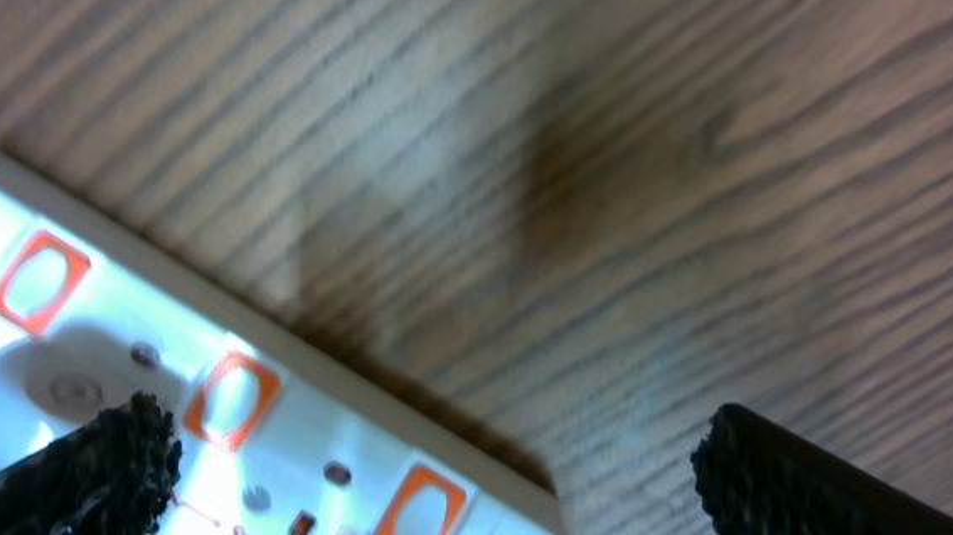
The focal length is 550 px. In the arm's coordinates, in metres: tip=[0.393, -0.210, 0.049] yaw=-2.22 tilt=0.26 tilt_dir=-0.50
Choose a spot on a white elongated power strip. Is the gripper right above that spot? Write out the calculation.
White elongated power strip: at (68, 322)
Where the gripper would land: (455, 324)
Gap right in the picture ≈ -0.091 m
Gap up in the picture ≈ 0.007 m
Picture right, in the arm's axes = (cos(yaw), sin(yaw)) = (cos(-2.22), sin(-2.22)) = (-0.605, -0.797)
Picture up, in the arm's axes = (-sin(yaw), cos(yaw)) = (0.797, -0.605)
Move = gap right × picture right + gap up × picture up = -0.091 × (-0.605, -0.797) + 0.007 × (0.797, -0.605) = (0.061, 0.068) m
Target = tip + move = (0.393, -0.210) + (0.061, 0.068) = (0.454, -0.142) m
Distance to move = √(0.061² + 0.068²) = 0.091 m
Lined up (within 0.02 m)? 0.091 ≥ 0.02, so no
